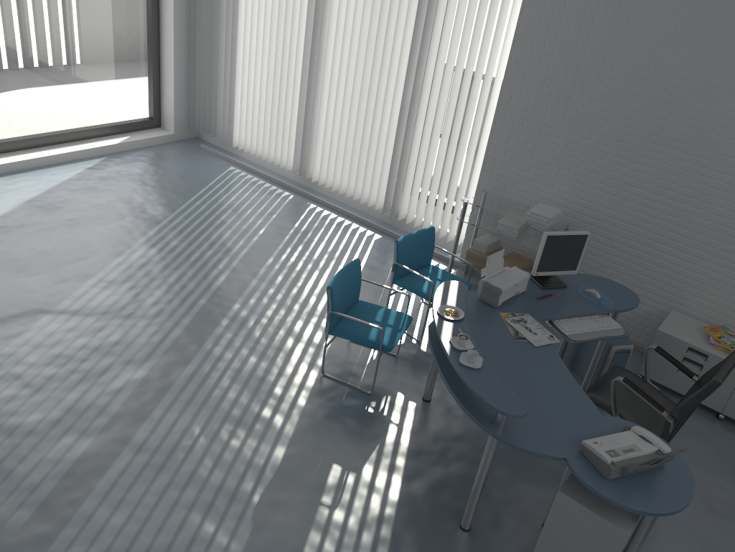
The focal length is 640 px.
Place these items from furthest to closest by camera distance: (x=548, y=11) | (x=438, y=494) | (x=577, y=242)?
(x=548, y=11)
(x=577, y=242)
(x=438, y=494)

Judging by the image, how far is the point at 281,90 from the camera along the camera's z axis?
23.1 ft

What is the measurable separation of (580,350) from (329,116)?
357 centimetres

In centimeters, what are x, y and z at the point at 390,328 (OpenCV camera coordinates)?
(16, 36, 438)

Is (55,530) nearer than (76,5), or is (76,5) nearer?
(55,530)

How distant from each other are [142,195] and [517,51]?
3.95 m

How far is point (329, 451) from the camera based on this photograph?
3848 millimetres

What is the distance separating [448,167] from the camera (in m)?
6.09

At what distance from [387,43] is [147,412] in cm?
403

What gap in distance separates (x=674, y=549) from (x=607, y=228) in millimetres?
2546

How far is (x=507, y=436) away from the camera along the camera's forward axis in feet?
10.1

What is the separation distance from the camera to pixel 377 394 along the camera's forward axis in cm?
438

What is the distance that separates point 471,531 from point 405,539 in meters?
0.38

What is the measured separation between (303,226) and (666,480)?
4.33m

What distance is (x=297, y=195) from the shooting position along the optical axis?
282 inches

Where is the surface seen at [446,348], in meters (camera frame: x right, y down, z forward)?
(0.42, 0.39, 3.38)

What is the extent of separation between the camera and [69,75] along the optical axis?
7.05 metres

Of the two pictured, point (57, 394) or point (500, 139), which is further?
point (500, 139)

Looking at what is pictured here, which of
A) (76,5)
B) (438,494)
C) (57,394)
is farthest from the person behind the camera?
(76,5)

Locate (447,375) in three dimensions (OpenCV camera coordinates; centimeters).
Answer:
(43, 53, 342)

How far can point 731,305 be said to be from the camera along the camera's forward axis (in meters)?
4.83

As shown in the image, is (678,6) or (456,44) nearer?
(678,6)

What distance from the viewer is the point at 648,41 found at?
4.62m
